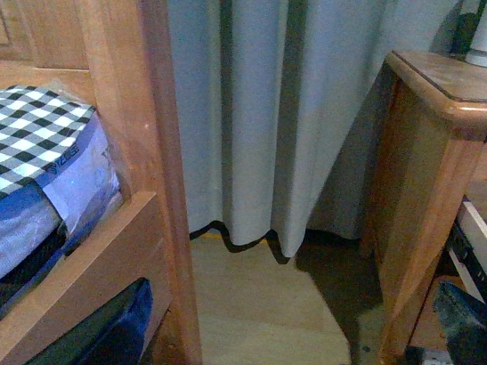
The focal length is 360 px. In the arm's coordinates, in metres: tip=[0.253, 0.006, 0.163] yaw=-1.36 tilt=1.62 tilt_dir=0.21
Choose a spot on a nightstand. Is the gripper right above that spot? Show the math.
Nightstand: at (420, 178)
Spot straight below the gripper: below the image
Gap right in the image ≈ 0.202 m
Gap up in the image ≈ 0.352 m
Image right, in the arm's axes = (cos(yaw), sin(yaw)) = (cos(-1.36), sin(-1.36)) = (0.209, -0.978)
Image up, in the arm's axes = (-sin(yaw), cos(yaw)) = (0.978, 0.209)
Move = gap right * image right + gap up * image up = 0.202 * (0.209, -0.978) + 0.352 * (0.978, 0.209) = (0.386, -0.124) m
New position = tip + move = (0.253, 0.006) + (0.386, -0.124) = (0.639, -0.118) m
Distance to move = sqrt(0.386^2 + (-0.124)^2) = 0.405 m
Lined up (within 0.02 m)? 0.405 >= 0.02, so no
